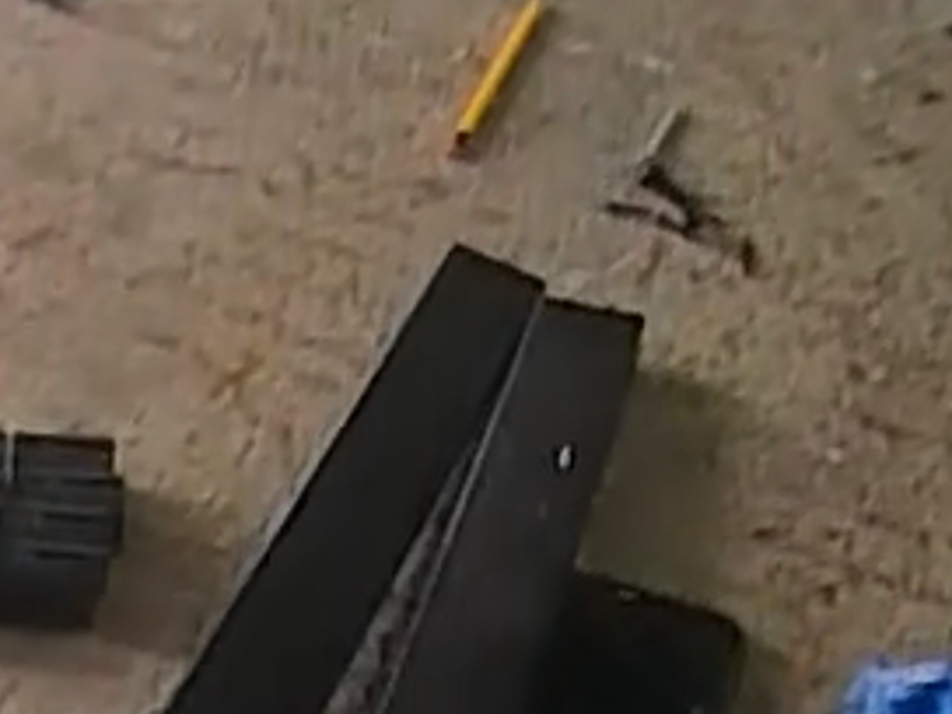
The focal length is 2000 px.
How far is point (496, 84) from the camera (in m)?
1.086
